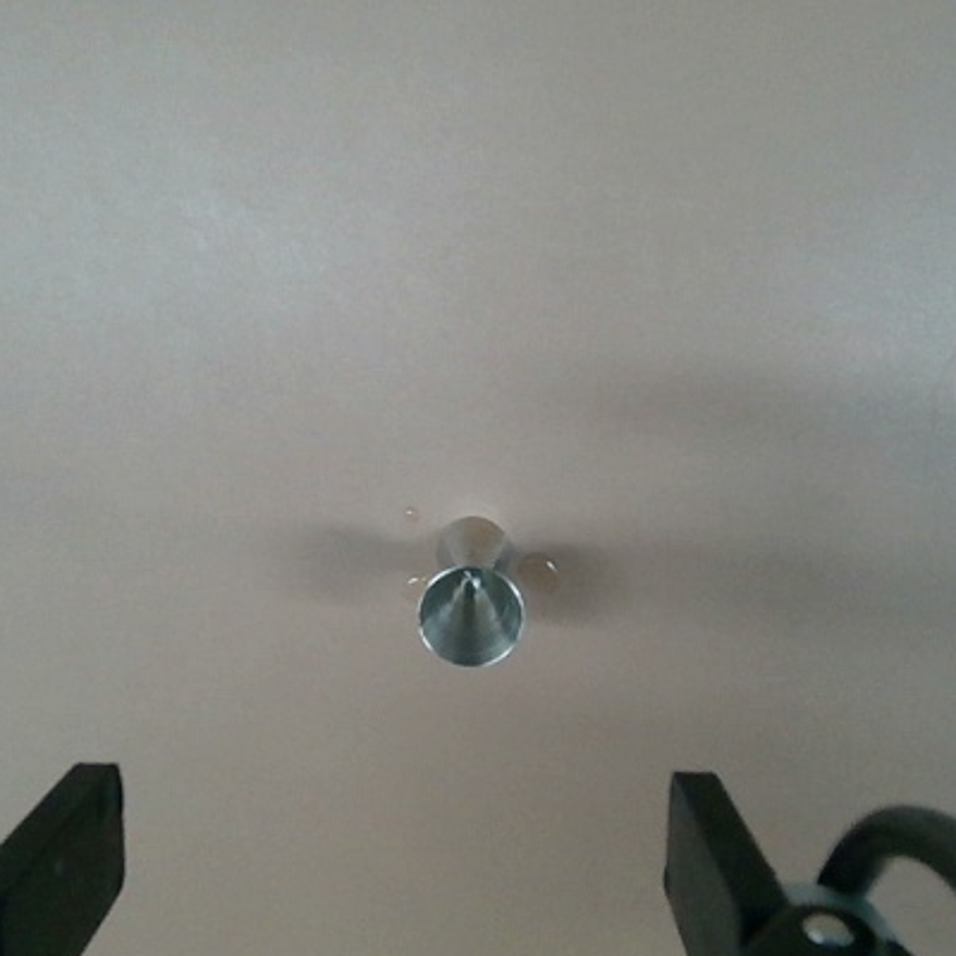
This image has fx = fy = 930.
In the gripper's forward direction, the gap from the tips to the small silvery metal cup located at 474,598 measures 10.5 in.
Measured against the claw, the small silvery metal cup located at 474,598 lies right.
